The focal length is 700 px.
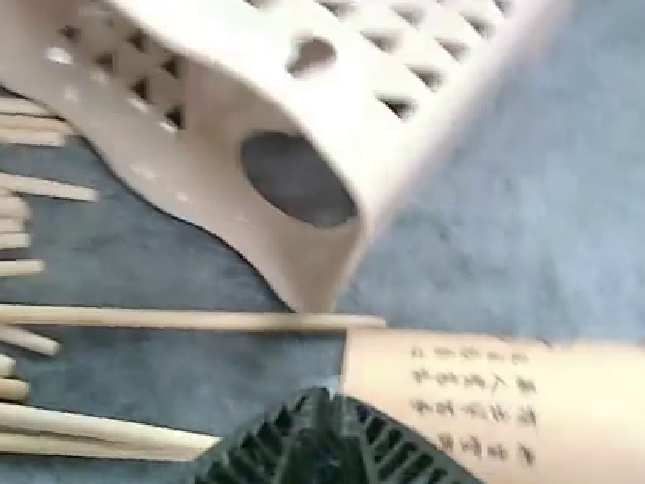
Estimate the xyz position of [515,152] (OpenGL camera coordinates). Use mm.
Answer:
(79, 36, -286)

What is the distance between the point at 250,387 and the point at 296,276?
0.128 feet

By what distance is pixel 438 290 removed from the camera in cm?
24.5

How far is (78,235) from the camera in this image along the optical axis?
0.23 m

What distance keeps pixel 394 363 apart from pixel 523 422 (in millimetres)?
34

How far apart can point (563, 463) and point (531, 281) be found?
0.10 m

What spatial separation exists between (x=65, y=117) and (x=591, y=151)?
206 millimetres

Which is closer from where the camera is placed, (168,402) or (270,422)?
(270,422)

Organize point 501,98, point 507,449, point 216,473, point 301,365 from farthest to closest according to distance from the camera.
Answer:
point 501,98, point 301,365, point 507,449, point 216,473

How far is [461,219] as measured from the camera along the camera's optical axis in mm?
264

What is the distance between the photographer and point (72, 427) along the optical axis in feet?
0.64

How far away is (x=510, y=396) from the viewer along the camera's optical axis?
0.17m

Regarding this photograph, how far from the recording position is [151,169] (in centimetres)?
24.5

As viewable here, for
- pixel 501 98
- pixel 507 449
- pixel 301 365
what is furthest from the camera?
pixel 501 98

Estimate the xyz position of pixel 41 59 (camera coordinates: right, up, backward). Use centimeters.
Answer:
(-9.6, 6.2, -25.0)

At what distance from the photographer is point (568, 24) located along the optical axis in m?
0.34

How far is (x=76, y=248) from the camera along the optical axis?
9.05 inches

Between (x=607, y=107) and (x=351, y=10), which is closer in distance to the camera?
(x=351, y=10)

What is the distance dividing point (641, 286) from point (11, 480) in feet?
0.73

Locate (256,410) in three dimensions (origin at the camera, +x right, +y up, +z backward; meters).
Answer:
(-0.020, -0.051, -0.214)

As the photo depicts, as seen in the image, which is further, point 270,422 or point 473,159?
point 473,159

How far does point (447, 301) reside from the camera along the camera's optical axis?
0.24 meters

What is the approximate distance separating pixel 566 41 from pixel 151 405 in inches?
9.76
